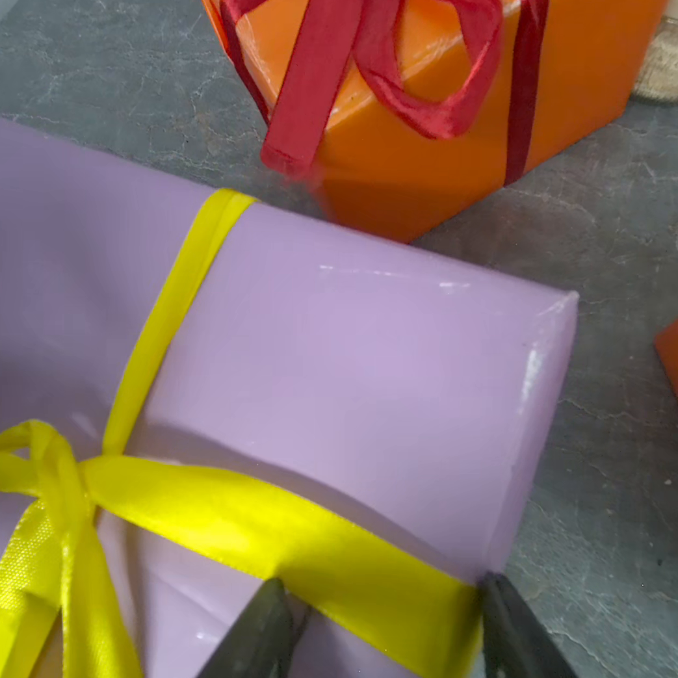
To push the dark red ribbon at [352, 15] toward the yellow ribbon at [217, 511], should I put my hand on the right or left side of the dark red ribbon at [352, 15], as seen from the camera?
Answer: right
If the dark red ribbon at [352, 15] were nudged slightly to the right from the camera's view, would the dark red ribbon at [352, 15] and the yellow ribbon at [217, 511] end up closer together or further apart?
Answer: further apart
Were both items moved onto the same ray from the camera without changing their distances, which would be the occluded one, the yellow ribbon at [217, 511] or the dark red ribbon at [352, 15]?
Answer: the dark red ribbon
